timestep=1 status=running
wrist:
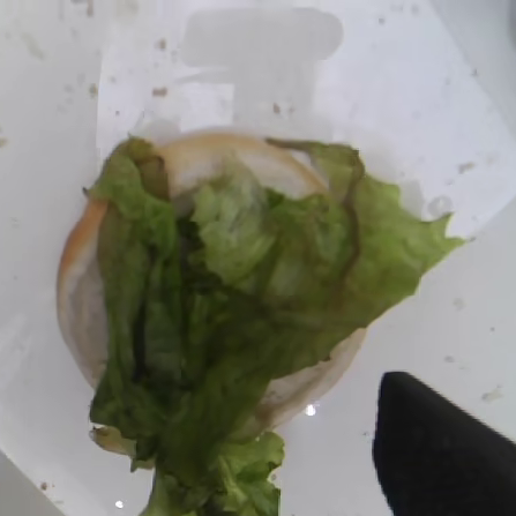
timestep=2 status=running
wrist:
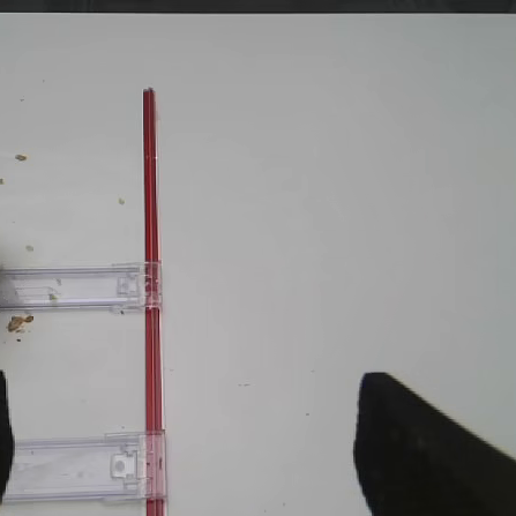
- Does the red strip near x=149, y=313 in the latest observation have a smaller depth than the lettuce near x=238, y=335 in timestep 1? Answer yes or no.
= no
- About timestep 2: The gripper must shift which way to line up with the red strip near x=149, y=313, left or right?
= left
